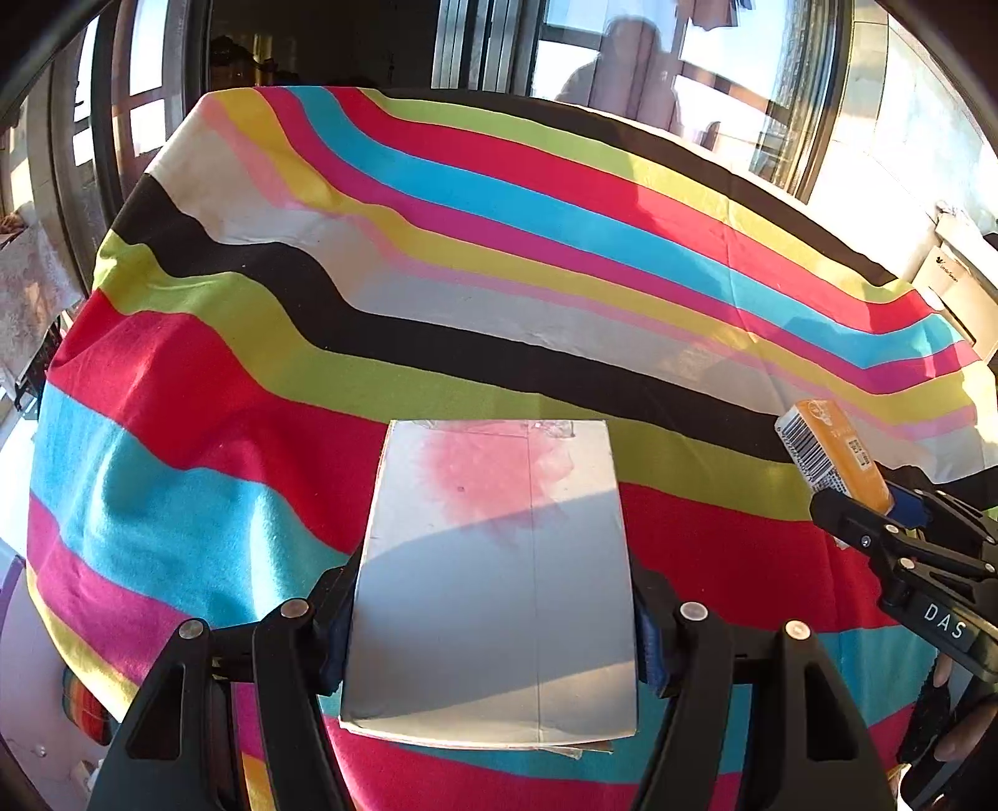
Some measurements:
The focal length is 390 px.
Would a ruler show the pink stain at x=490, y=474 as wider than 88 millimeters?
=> No
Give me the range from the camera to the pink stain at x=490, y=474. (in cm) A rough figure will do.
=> 10 centimeters
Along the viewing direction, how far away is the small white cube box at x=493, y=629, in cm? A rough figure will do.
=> 8 centimeters
